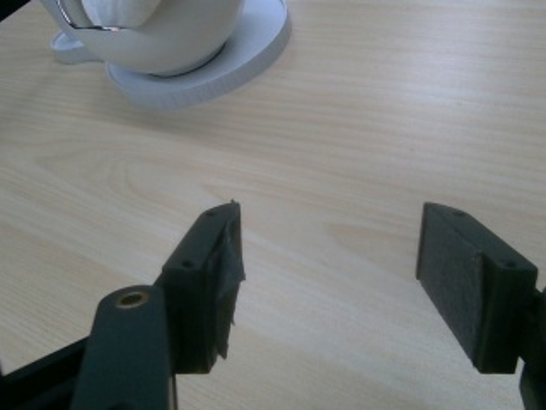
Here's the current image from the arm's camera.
**What is the distance between the spot at x=53, y=190 and the spot at x=534, y=380, measured point to point?
A) 42.4cm
B) 30.0cm**
B

**Please give distance of the spot at x=65, y=238 from the spot at x=309, y=328.
A) 48.8cm
B) 29.0cm
C) 17.2cm**
C

**Could you estimate how far the spot at x=309, y=328 is from the camera?
A) 17.1cm
B) 34.3cm
C) 4.2cm
D) 8.5cm**
A

